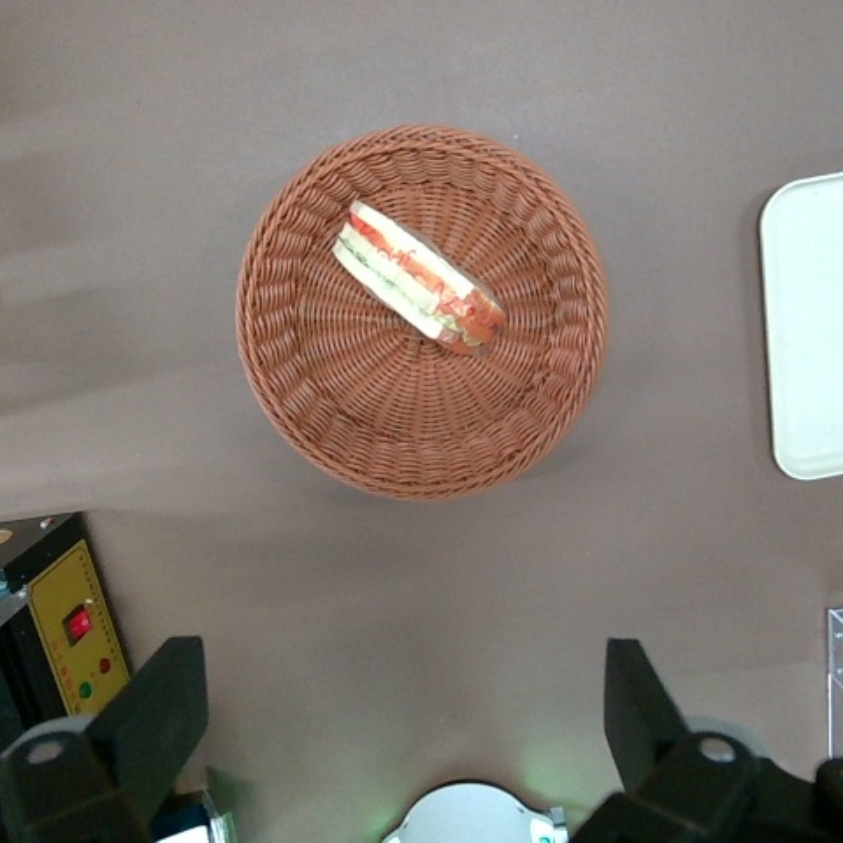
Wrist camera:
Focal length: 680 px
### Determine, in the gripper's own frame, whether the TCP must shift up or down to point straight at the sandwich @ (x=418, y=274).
up

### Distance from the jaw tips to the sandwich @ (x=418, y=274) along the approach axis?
335 millimeters

